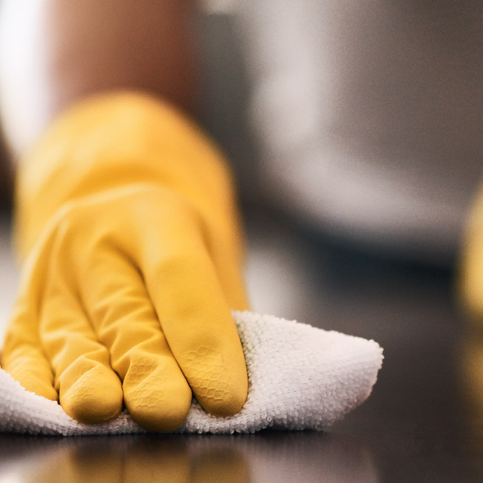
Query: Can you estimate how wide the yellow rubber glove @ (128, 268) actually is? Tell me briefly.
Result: Around 9.8 centimeters across.
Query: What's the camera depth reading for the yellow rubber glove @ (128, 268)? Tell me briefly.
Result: Close to 51.3 centimeters.
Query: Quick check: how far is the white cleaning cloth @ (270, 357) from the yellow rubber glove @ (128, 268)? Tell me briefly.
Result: The distance is about 8.8 centimeters.
